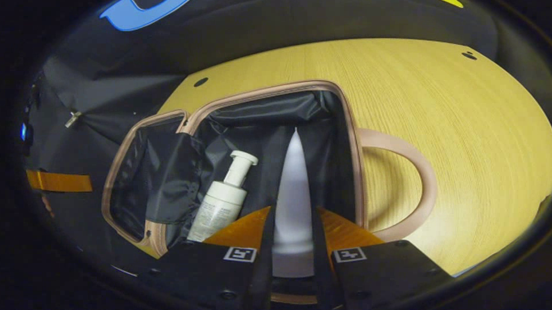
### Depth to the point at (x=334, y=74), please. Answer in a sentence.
The camera sees the point at (x=334, y=74) at a depth of 30.2 centimeters.

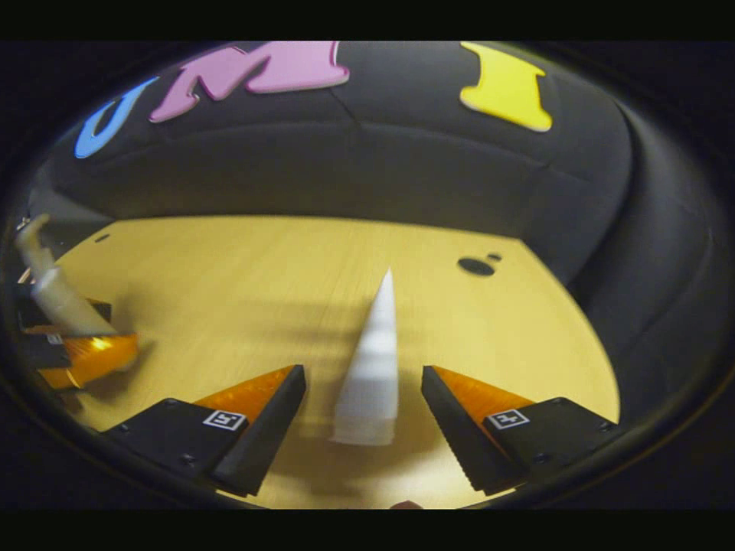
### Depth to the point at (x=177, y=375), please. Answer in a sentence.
The camera sees the point at (x=177, y=375) at a depth of 11.9 centimeters.

